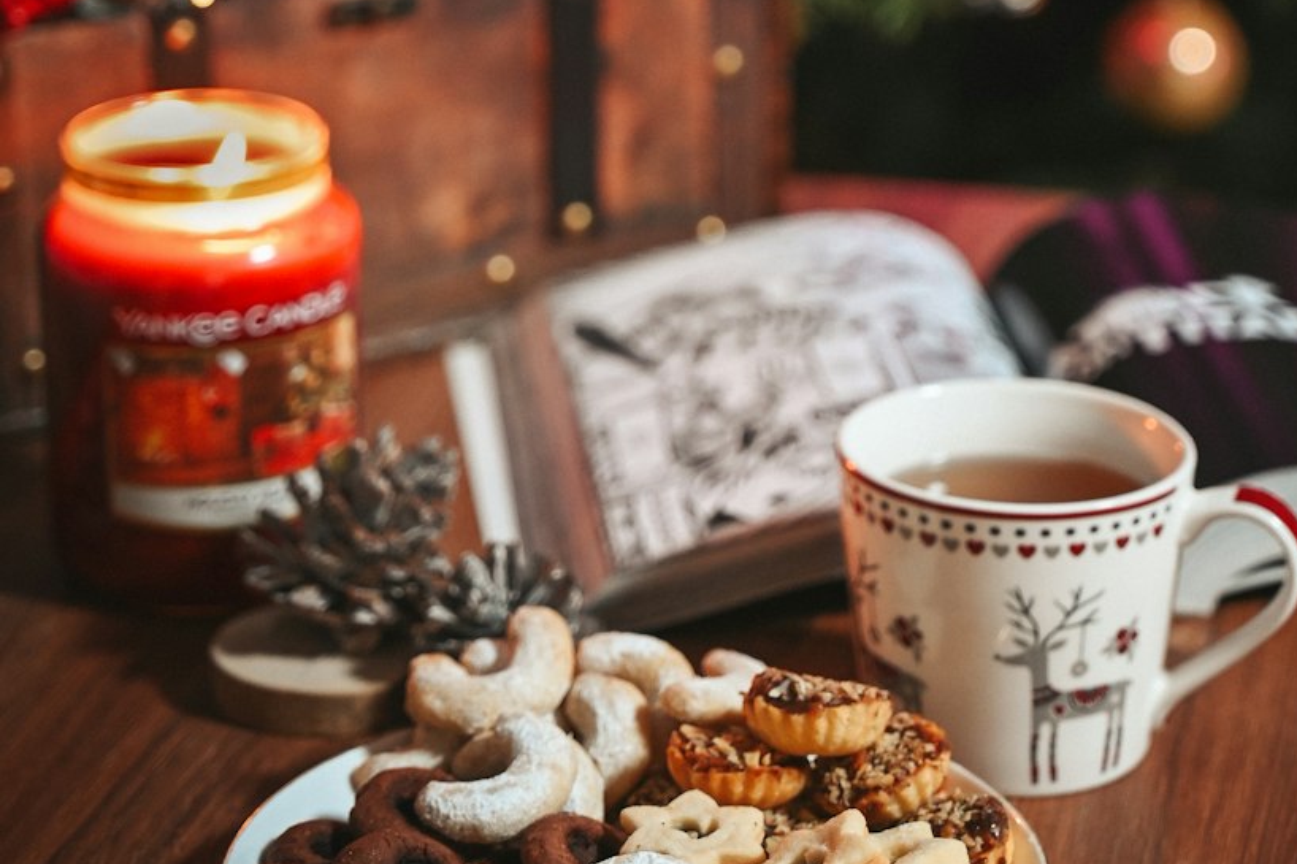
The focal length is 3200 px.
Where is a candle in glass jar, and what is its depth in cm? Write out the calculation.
Position in the image: (191, 332)
Opposite edges: (157, 603), (224, 94)
Span in the image = √((224 - 157)² + (603 - 94)²) = 513 px
Actual span ≈ 16.0 cm
Depth = focal length × actual span / span in the image = 3200 × 16.0 / 513 = 99.8 cm
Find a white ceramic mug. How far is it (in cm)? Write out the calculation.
Position in the image: (1039, 574)
Opposite edges: (849, 417), (1186, 693)
Span in the image = √((1186 - 849)² + (693 - 417)²) = 436 px
Actual span ≈ 12.5 cm
Depth = focal length × actual span / span in the image = 3200 × 12.5 / 436 = 91.7 cm
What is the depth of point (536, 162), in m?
1.331
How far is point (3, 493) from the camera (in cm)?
111.2
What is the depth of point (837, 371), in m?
1.113
